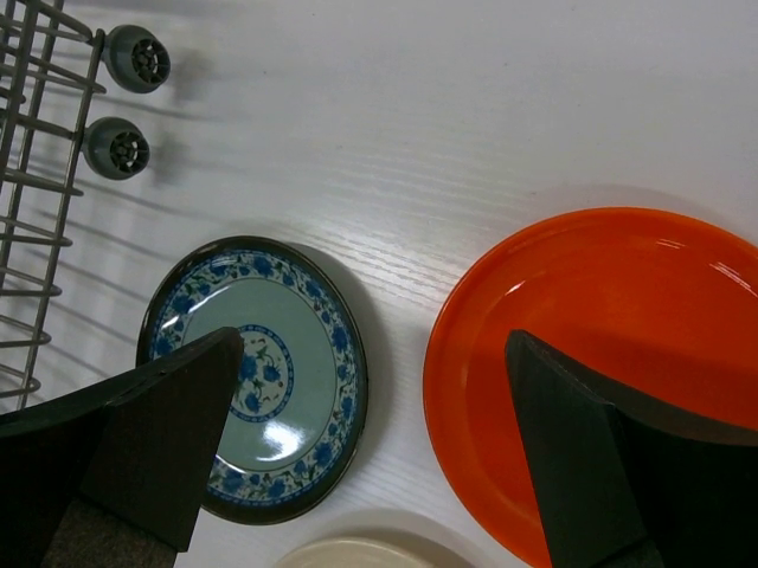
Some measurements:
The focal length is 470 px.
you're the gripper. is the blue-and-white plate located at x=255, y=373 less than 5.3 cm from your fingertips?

no

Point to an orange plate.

x=604, y=355

